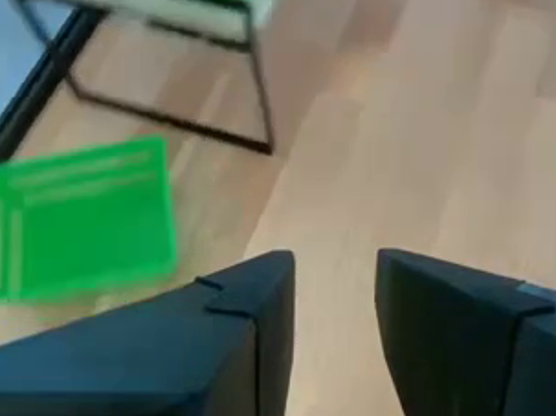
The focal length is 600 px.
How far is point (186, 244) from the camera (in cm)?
49.8
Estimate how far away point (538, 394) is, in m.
0.058
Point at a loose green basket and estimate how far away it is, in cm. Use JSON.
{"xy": [76, 220], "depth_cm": 51.2}
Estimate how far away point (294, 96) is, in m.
0.559
